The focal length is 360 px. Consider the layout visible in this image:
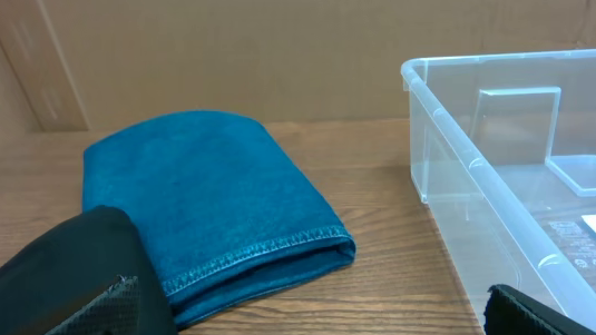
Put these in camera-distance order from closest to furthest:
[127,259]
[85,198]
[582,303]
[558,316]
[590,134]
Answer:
[558,316], [582,303], [127,259], [85,198], [590,134]

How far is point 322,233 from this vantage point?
0.303 meters

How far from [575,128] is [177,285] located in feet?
1.544

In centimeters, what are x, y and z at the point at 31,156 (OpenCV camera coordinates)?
(-42.5, -1.8, 58.8)

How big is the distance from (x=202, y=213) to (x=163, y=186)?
0.077 meters

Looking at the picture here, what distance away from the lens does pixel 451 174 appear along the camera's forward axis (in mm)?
276

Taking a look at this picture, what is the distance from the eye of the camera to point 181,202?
0.348 meters

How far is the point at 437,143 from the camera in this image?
0.303 m

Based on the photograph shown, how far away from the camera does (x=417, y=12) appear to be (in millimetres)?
528

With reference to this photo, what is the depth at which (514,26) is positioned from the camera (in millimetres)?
530

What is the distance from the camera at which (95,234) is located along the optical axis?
266mm

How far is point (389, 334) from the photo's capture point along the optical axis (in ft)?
0.867

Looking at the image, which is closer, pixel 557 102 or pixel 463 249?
pixel 463 249

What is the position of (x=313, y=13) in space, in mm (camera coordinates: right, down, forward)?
(24, -228, 538)

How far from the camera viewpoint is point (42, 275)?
24.3 cm

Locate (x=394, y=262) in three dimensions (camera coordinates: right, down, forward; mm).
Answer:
(89, 87, 327)

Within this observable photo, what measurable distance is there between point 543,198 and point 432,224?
5.16 inches

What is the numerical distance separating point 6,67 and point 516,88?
76.8 cm

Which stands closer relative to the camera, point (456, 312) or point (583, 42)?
point (456, 312)

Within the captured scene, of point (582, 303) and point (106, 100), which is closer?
point (582, 303)

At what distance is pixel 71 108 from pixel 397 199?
57.2 cm

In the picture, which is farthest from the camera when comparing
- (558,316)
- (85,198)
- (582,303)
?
(85,198)

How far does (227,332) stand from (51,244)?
0.466 ft
